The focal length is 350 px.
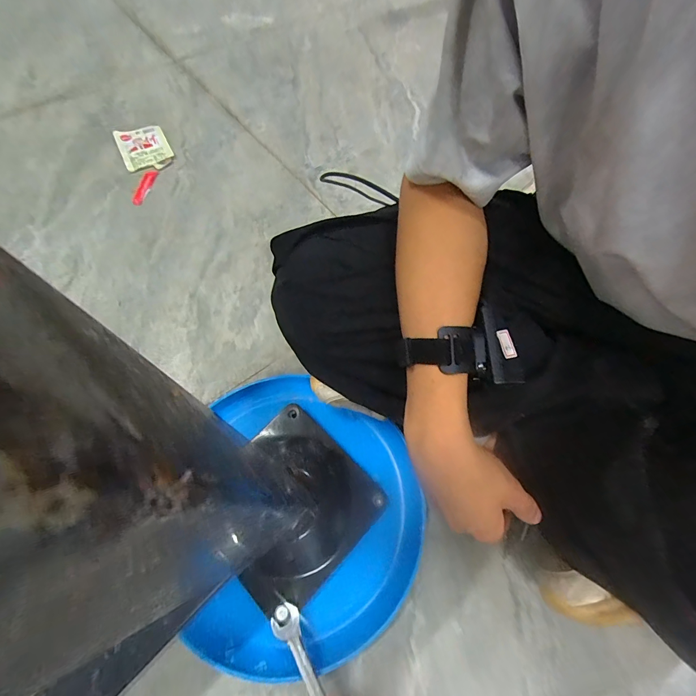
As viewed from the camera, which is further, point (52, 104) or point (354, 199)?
point (52, 104)

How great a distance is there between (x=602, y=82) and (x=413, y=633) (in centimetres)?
46.5

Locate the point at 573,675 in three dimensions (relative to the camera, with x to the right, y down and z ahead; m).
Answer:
(0.222, 0.324, 0.349)

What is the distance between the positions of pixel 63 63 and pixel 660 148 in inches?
46.02

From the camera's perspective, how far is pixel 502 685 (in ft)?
1.127

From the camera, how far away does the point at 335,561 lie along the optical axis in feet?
1.189

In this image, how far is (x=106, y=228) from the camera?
0.593m

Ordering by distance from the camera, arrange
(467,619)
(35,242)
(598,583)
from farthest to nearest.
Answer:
(35,242), (467,619), (598,583)

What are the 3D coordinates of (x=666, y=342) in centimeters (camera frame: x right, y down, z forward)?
(27.2, -0.5, 30.2)

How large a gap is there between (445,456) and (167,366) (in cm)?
40.9

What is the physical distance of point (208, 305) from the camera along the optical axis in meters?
0.530

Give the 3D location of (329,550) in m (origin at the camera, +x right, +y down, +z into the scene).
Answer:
(-0.019, 0.210, 0.365)

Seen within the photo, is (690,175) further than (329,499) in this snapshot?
No

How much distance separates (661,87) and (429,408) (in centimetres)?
21.1

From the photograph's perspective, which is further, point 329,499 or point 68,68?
point 68,68

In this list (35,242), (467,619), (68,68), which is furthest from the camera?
(68,68)

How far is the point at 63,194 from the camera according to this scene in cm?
62.3

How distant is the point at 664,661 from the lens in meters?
0.348

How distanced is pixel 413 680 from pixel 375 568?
100 millimetres

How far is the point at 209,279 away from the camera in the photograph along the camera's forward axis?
0.550 meters

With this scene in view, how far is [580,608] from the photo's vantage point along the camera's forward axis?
0.309m

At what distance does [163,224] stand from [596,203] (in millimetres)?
618

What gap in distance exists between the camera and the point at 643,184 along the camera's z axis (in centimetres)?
19.1
